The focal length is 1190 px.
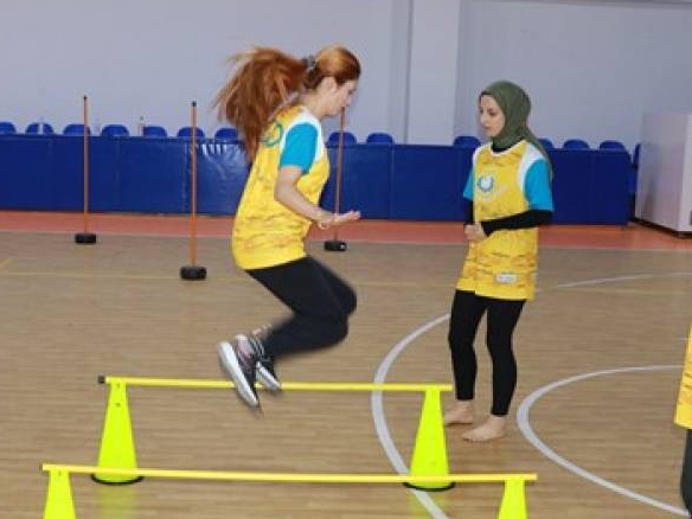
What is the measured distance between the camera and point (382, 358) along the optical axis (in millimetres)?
8627

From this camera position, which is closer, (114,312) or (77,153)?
(114,312)

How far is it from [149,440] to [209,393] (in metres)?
1.15

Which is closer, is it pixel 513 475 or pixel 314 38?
pixel 513 475

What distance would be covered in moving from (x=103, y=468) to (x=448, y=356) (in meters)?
4.67

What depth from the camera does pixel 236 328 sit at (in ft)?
31.4

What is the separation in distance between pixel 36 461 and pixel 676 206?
12846mm

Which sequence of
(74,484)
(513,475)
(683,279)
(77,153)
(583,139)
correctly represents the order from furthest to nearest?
(583,139)
(77,153)
(683,279)
(74,484)
(513,475)

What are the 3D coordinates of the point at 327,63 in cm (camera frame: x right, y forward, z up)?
(-7, 456, 75)

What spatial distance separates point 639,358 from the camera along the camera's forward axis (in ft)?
29.4

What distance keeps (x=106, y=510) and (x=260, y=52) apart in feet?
6.99

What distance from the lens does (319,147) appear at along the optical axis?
178 inches

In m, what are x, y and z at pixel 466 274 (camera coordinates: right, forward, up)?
(0.63, 6.26, -0.08)

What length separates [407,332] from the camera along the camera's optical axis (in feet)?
31.7

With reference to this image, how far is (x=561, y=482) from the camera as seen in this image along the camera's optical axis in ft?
19.2

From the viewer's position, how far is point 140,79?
19841mm

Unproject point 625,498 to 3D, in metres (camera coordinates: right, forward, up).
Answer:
(1.33, 5.65, -1.14)

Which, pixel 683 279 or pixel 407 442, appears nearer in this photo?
pixel 407 442

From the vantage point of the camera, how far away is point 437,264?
13769 millimetres

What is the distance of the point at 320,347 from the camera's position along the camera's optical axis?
187 inches

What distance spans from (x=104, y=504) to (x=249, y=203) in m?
1.62

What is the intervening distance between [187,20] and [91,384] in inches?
515

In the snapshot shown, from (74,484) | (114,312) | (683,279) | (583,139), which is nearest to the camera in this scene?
(74,484)
